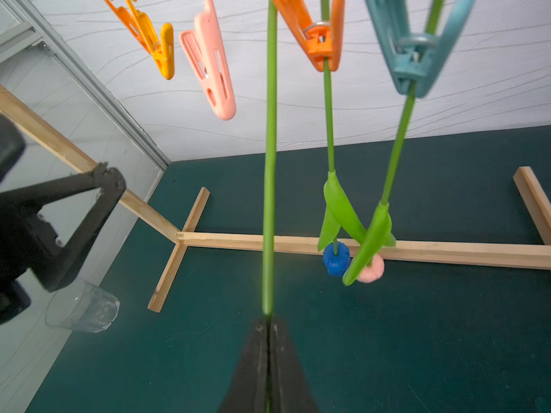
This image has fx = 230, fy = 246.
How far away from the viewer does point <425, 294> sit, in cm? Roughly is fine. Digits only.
33

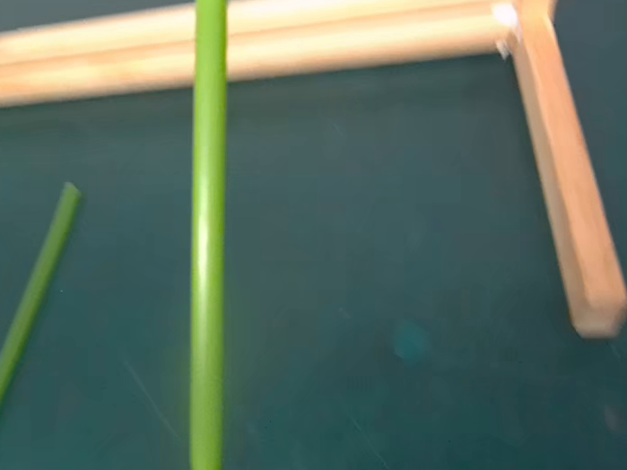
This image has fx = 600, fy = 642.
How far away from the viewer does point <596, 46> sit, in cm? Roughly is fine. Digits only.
31

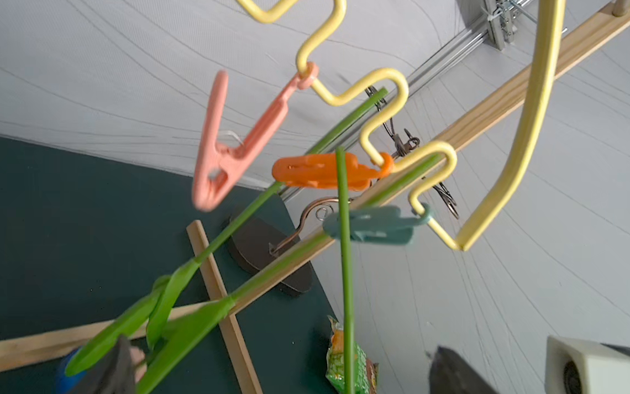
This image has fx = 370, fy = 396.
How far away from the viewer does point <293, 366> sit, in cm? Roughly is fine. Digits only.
61

